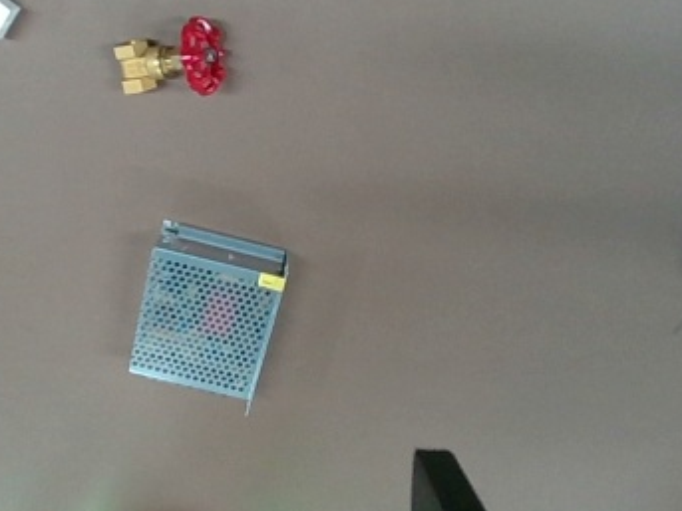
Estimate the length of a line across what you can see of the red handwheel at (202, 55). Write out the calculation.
Real span ≈ 5.0 cm
Edges: (202, 18), (202, 94)
Span in the image = 94 − 18 = 76 px
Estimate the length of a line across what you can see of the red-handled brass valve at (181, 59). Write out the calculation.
Real span ≈ 7.3 cm
Edges: (121, 74), (224, 50)
Span in the image = √((224 − 121)² + (74 − 50)²) = 106 px
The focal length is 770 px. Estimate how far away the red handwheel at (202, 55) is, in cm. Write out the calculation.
Depth = focal length × real span ÷ span in the image = 770 × 5.0 ÷ 76 = 50.7 cm
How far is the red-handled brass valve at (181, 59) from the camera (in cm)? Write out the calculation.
Depth = focal length × real span ÷ span in the image = 770 × 7.3 ÷ 106 = 53.0 cm
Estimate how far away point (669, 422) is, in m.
0.612
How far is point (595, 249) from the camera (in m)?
0.568
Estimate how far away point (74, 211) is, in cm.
59.5
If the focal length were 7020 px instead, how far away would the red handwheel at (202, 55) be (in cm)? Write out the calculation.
Depth = focal length × real span ÷ span in the image = 7020 × 5.0 ÷ 76 = 461.8 cm
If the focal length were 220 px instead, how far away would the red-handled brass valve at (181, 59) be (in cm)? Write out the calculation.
Depth = focal length × real span ÷ span in the image = 220 × 7.3 ÷ 106 = 15.2 cm
